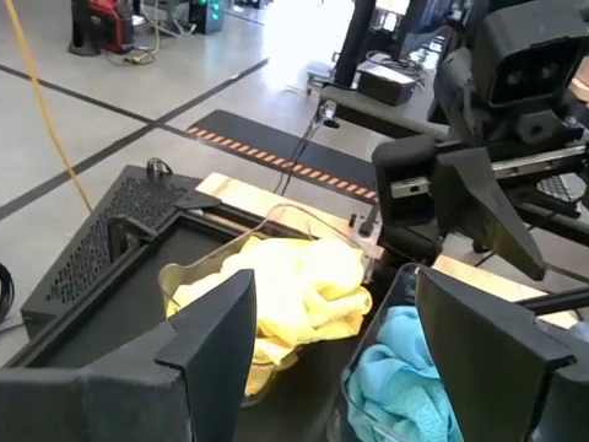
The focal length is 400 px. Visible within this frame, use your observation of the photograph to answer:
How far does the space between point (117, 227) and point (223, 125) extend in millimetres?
2512

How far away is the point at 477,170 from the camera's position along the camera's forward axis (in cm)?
22.6

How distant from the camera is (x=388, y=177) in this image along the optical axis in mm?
248

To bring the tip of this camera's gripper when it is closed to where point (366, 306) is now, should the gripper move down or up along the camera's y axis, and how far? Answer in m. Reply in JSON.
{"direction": "down", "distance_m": 0.082}

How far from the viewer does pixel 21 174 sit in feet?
6.893

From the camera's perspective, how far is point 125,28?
377.6 centimetres

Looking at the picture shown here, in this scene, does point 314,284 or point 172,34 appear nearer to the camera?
point 314,284

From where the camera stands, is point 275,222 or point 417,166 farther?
point 275,222

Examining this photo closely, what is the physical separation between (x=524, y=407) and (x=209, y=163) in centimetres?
259.7

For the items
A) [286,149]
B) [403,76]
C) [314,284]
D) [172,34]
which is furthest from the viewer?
[172,34]

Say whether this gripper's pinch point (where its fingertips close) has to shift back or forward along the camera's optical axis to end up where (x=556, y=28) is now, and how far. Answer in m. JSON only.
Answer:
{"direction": "forward", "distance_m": 0.098}

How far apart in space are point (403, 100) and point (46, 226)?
66.05 inches

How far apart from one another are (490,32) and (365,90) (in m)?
0.826

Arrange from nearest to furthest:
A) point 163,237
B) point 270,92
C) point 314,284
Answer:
point 314,284
point 163,237
point 270,92

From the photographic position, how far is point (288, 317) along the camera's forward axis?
0.407m

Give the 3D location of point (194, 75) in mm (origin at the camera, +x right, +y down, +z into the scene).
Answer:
(-942, -1371, 3768)

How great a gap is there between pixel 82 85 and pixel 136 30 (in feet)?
4.462

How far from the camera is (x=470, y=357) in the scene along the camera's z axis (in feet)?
0.254

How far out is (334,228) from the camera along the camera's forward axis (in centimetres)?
75.4

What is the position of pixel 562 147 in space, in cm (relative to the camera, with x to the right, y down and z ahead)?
(16.6, -4.5, 24.2)

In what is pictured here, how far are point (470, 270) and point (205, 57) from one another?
4164 millimetres

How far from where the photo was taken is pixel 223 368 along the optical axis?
77 millimetres

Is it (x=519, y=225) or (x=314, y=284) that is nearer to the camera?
(x=519, y=225)

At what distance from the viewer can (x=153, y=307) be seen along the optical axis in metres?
0.541

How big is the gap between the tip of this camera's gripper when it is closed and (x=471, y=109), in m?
0.203

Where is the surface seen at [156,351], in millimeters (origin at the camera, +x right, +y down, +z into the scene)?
(-22, 21, 64)

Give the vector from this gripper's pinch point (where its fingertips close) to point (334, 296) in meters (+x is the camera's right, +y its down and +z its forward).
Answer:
(0.034, 0.066, 0.341)
